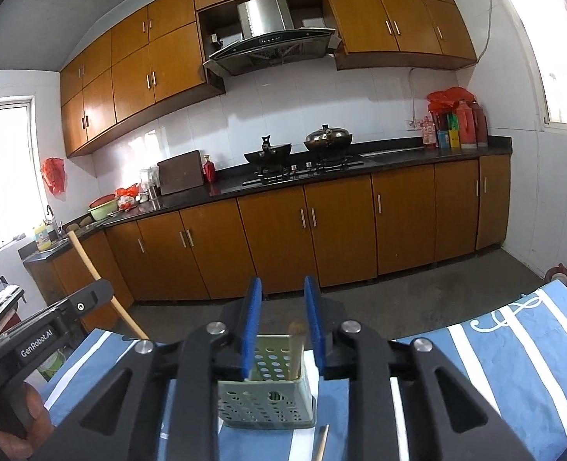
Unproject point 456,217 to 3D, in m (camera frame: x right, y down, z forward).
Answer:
(1.131, -0.079, 1.258)

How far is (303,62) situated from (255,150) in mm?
813

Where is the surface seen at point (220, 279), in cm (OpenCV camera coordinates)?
(-41.8, 32.9, 153.2)

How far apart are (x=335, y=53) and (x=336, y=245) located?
54.17 inches

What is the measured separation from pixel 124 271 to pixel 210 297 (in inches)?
30.26

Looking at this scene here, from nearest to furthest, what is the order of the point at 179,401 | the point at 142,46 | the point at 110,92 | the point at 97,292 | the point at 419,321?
1. the point at 179,401
2. the point at 97,292
3. the point at 419,321
4. the point at 142,46
5. the point at 110,92

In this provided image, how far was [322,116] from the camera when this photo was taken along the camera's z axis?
164.5 cm

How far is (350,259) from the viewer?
1415 millimetres

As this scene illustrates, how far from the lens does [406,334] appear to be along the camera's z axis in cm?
101.8

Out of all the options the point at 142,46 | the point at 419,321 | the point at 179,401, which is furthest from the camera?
the point at 142,46

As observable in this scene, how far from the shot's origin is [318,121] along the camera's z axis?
5.454ft

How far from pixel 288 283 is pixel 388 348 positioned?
1.469 meters

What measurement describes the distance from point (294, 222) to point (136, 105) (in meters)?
1.434

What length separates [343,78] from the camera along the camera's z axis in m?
1.524

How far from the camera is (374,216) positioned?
1306 mm

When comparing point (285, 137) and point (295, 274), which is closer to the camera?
point (295, 274)

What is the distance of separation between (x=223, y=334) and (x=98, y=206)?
229.2 centimetres

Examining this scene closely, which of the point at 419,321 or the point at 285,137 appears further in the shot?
the point at 285,137

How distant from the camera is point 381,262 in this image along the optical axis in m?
1.411

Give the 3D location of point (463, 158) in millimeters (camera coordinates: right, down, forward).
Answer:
(1128, -441, 1127)

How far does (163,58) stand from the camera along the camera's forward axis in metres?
1.194

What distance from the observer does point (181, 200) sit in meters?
1.451
